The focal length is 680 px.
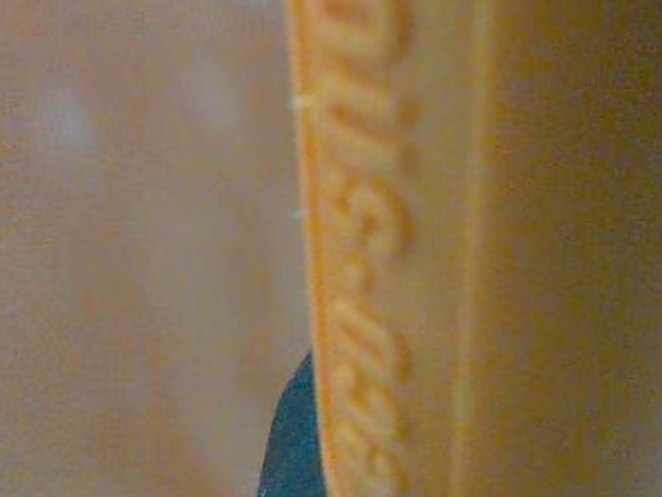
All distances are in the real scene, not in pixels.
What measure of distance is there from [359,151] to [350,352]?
0.02 metres

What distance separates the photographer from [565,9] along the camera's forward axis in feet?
0.13

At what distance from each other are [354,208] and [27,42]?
0.40 metres

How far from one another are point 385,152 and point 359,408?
1.03 inches

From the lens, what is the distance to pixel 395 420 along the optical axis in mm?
62

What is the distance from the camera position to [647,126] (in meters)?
0.04

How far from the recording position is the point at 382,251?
0.185ft

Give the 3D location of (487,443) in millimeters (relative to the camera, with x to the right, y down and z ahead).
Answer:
(14, 17, 58)

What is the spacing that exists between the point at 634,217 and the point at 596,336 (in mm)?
10

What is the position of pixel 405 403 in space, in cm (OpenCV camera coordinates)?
(0.7, 1.4, 6.1)

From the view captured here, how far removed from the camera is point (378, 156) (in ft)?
0.17

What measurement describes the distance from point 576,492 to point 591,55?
0.04 metres

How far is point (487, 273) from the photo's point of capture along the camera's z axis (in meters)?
0.05

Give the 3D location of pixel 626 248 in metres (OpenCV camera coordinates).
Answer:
(0.021, 0.000, 0.047)

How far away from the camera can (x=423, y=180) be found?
5.1 centimetres

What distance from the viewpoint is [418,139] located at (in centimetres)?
5.0

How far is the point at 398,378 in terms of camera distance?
0.06 m
